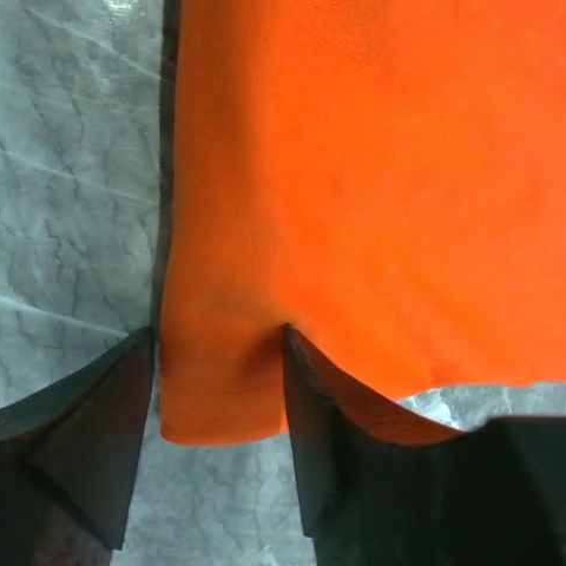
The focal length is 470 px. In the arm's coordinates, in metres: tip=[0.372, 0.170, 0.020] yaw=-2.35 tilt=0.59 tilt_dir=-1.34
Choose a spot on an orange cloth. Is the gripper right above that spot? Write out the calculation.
Orange cloth: pixel (389, 158)
Spot straight below the gripper: (215, 338)
Offset right in the image ≈ 0.057 m
Offset up in the image ≈ 0.053 m
Image right, in the arm's axes = (cos(yaw), sin(yaw)) = (cos(-2.35), sin(-2.35)) = (-0.703, -0.711)
Image up, in the arm's axes = (-sin(yaw), cos(yaw)) = (0.711, -0.703)
Move = offset right × image right + offset up × image up = 0.057 × (-0.703, -0.711) + 0.053 × (0.711, -0.703) = (-0.002, -0.078) m
New position = tip + move = (0.372, 0.170) + (-0.002, -0.078) = (0.370, 0.092) m
Length of the move = √((-0.002)² + (-0.078)²) = 0.078 m
Lined up (within 0.02 m)? 0.078 ≥ 0.02, so no
